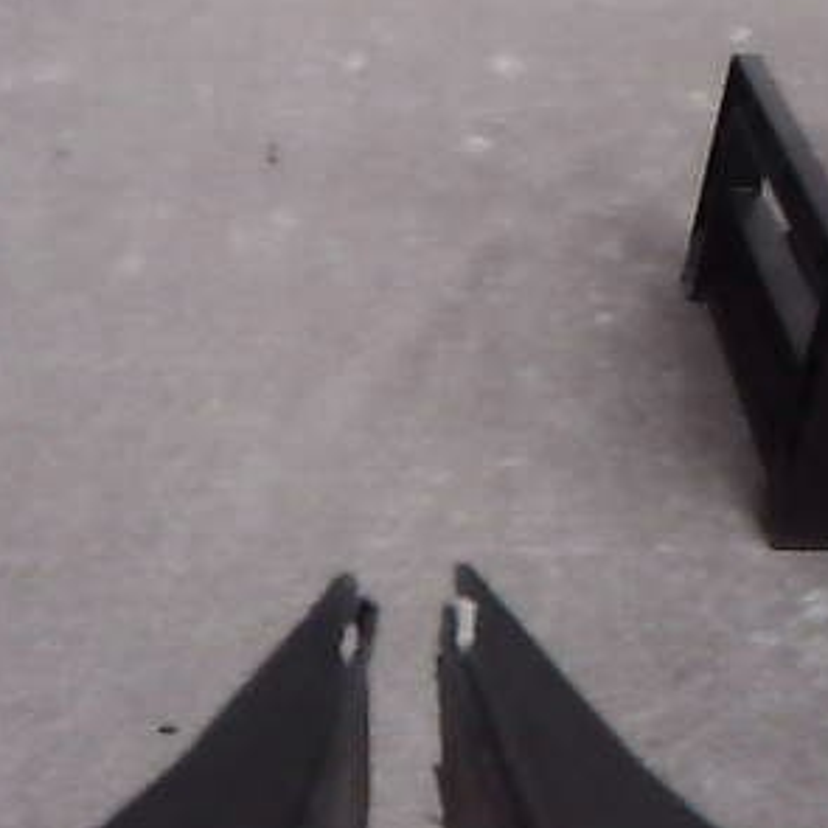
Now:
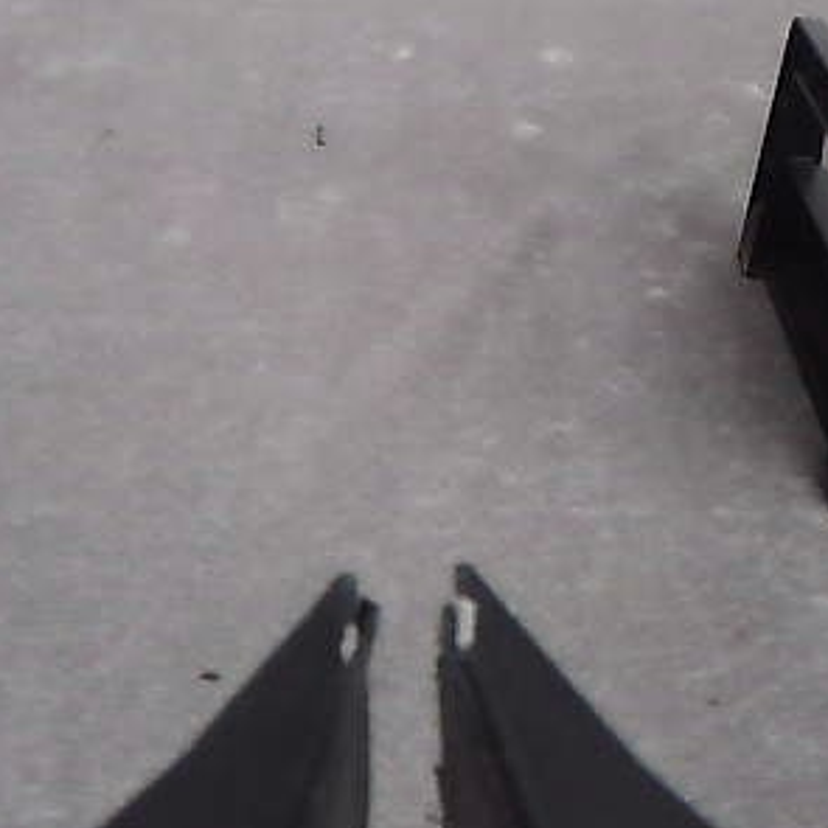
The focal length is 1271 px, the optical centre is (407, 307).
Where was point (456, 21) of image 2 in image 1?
[408, 27]
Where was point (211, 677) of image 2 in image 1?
[169, 730]
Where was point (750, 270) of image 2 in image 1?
[695, 294]
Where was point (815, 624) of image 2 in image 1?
[752, 662]
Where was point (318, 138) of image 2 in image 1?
[271, 157]
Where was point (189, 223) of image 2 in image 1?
[143, 250]
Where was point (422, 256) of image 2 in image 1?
[375, 283]
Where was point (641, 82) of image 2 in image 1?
[591, 93]
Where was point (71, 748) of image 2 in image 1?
[33, 807]
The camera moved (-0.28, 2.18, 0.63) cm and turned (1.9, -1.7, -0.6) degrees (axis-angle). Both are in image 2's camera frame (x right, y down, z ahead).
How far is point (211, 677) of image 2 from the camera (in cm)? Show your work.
Same point in image 1: (169, 730)
Lens distortion: small
With the camera's turn undone = (169, 730) rotated by (-1.9, 1.7, 0.6) degrees = (201, 773)
Disparity in y = 773 - 677 = 96 px
Pixels from centre = 773 - 307 = 466 px
Depth = (focal length * move down - pixels from centre * move ahead) / disparity = (1271 * 2.18 - 466 * 0.63) / 96 = (2770.78 - 293.58) / 96 = 2477.2 / 96 = 25.8 cm
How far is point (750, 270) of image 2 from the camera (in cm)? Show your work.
Same point in image 1: (695, 294)
Lens distortion: small
With the camera's turn undone = (695, 294) rotated by (-1.9, 1.7, 0.6) degrees = (735, 339)
Disparity in y = 339 - 270 = 69 px
Pixels from centre = 339 - 307 = 32 px
Depth = (focal length * move down - pixels from centre * move ahead) / disparity = (1271 * 2.18 - 32 * 0.63) / 69 = (2770.78 - 20.16) / 69 = 2750.62 / 69 = 39.9 cm
